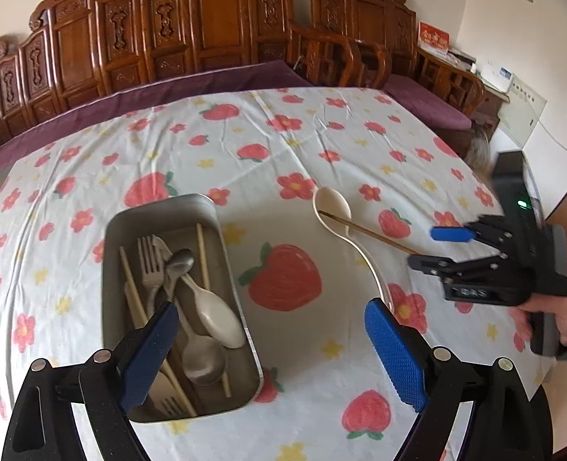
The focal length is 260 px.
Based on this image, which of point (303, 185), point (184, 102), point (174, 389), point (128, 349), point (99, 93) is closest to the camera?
point (128, 349)

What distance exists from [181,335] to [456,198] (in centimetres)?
46.1

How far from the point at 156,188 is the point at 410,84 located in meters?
1.324

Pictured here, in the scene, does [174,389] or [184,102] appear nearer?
[174,389]

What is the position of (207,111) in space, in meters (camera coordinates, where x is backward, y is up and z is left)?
(-0.473, 0.248, 0.155)

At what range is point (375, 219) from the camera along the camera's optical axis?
1.063 feet

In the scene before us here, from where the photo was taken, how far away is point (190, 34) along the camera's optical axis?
82.2 cm

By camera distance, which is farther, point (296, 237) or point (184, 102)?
point (184, 102)

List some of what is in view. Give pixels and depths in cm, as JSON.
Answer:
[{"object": "metal spoon", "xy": [200, 356], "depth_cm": 19.4}, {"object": "cream plastic spoon", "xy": [217, 316], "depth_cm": 21.3}, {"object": "white cloth", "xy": [281, 146], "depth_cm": 40.5}, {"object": "rectangular metal tin", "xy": [174, 217], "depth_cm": 26.6}, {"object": "metal fork", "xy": [150, 266], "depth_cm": 24.5}, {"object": "cream ladle-shaped spoon", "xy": [333, 206], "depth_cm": 31.1}]

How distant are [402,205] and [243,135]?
285 millimetres

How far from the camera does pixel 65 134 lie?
2.075ft

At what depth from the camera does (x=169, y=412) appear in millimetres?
161

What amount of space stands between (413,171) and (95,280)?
509mm

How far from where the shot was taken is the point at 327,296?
254 millimetres

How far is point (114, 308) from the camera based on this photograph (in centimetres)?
18.8

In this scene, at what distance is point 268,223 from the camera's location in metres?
0.304

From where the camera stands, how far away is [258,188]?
34.1cm

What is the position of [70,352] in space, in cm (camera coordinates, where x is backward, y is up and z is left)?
(-17.7, -13.2, 22.8)
